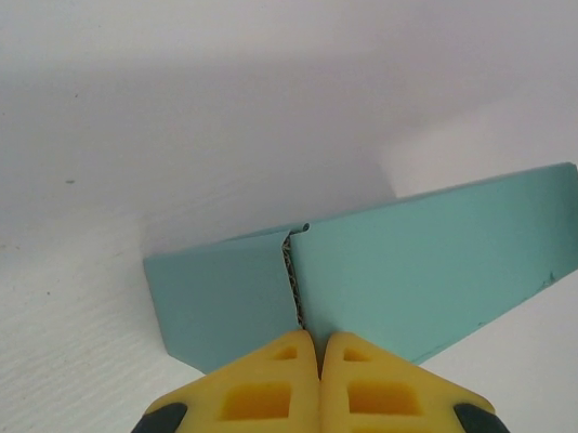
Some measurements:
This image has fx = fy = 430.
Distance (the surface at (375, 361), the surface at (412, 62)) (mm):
251
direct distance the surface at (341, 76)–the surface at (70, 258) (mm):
169
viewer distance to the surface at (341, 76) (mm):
242
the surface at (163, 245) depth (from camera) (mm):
175
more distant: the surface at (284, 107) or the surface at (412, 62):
surface at (412, 62)
